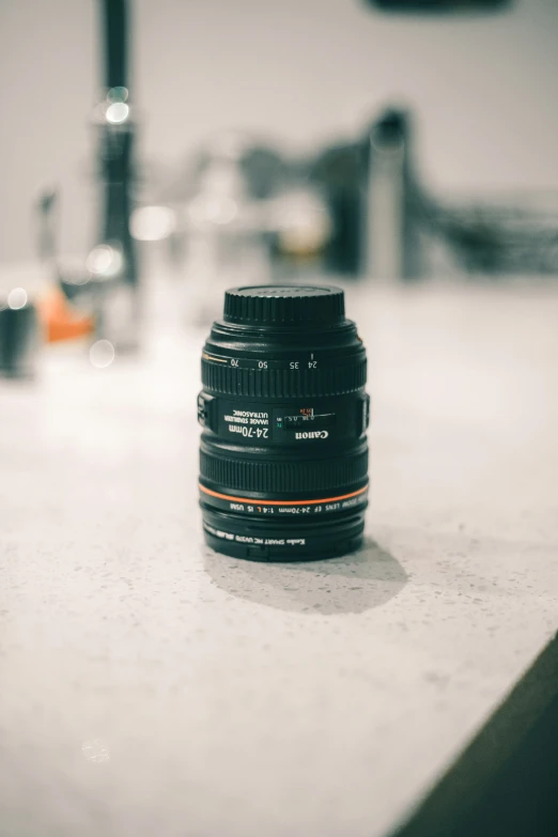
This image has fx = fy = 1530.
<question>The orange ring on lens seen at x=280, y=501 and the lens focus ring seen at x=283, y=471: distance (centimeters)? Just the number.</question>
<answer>1.5</answer>
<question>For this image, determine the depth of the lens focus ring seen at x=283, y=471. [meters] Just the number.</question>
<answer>0.731</answer>
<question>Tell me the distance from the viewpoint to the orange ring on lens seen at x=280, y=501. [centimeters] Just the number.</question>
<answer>73.2</answer>
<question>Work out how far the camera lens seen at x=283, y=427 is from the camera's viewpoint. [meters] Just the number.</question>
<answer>0.730</answer>
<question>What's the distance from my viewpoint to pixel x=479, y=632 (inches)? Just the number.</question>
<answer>26.3</answer>
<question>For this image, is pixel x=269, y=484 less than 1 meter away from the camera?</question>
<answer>Yes.</answer>
